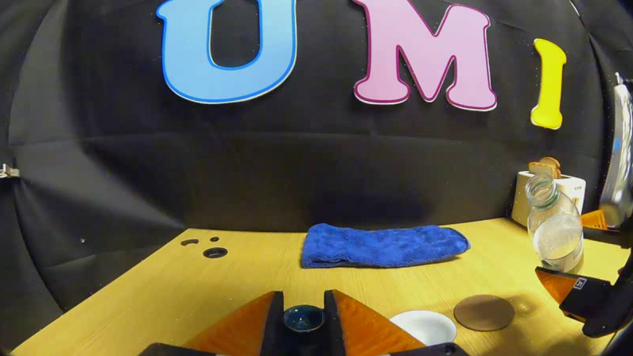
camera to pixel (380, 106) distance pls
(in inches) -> approximately 19.3 inches
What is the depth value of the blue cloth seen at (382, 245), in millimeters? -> approximately 497 millimeters
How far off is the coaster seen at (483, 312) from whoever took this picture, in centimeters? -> approximately 24.4 centimeters
